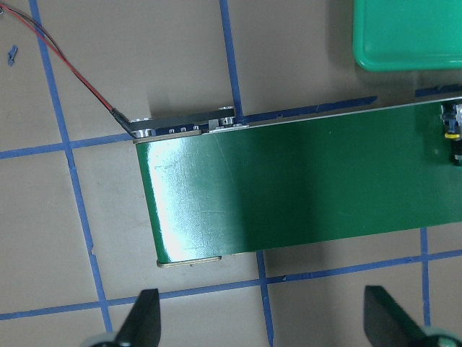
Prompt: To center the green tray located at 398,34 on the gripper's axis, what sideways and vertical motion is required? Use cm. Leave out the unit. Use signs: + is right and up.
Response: 20.1, 20.8

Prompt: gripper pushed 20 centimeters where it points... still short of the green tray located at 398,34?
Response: Yes.

